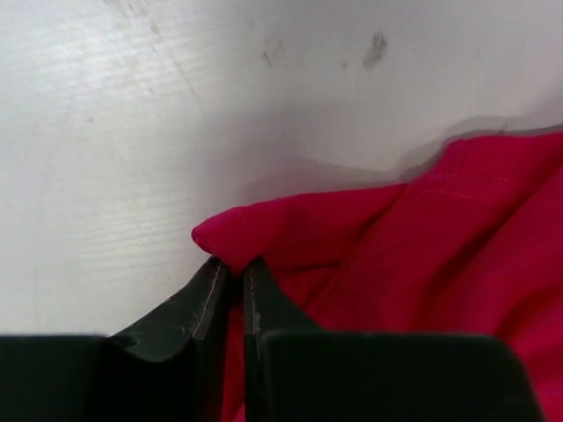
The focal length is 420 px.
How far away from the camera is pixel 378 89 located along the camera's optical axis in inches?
6.09

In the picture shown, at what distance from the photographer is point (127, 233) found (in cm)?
16.7

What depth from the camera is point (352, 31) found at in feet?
0.48

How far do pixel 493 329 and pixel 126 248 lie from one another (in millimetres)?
144

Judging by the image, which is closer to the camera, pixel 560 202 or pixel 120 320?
pixel 560 202

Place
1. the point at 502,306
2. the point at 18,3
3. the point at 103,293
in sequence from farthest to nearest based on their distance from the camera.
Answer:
the point at 103,293
the point at 502,306
the point at 18,3

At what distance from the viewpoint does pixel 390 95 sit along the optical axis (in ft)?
0.51

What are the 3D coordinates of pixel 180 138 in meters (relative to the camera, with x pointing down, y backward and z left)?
(-0.027, -0.154, 0.038)

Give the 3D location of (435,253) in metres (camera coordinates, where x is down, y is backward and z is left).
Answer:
(0.015, -0.154, -0.055)

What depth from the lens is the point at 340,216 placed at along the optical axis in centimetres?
15.4

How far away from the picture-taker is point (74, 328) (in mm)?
182

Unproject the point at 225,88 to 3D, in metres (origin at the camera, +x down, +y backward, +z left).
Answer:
(-0.044, -0.150, 0.020)

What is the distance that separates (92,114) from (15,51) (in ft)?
0.10

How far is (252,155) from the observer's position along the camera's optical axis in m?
0.16

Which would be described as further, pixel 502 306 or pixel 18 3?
pixel 502 306

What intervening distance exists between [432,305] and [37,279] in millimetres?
160

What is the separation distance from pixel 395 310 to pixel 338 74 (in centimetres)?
8.8

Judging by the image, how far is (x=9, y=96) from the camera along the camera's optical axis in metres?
0.14

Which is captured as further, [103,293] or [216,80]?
[103,293]

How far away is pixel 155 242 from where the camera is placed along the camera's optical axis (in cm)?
16.9

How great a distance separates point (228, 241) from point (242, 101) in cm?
5.1

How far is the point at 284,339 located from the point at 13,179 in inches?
6.11

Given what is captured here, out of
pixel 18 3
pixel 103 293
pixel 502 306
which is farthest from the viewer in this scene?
pixel 103 293
